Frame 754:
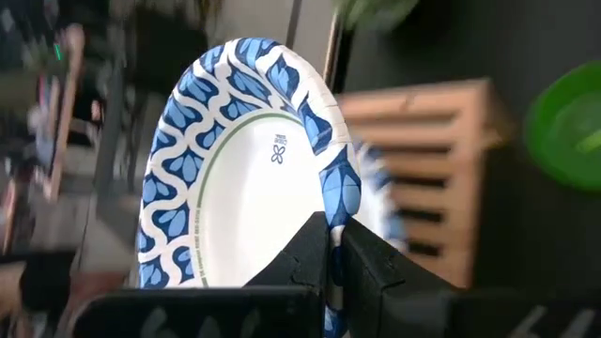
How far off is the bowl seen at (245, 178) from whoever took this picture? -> 192 mm
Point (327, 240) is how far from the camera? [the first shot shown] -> 82 mm
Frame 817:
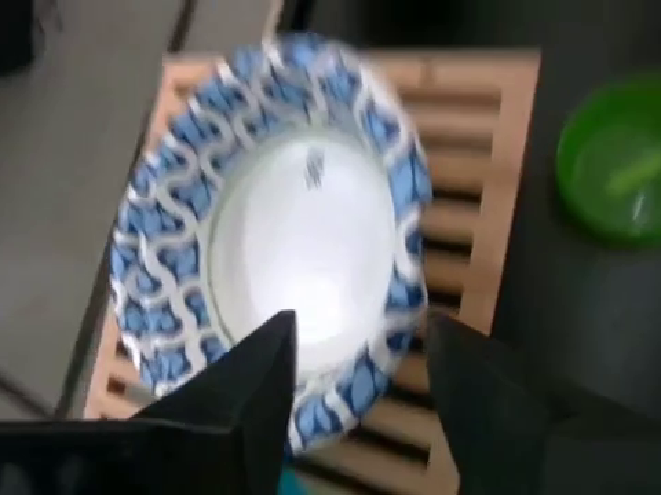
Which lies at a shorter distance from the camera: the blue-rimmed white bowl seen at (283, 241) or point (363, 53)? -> the blue-rimmed white bowl seen at (283, 241)
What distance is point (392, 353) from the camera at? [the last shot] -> 190 mm
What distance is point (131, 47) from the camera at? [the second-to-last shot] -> 2140 mm
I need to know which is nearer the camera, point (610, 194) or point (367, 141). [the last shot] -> point (367, 141)
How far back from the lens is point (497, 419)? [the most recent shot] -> 70 mm
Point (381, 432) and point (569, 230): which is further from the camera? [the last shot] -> point (569, 230)
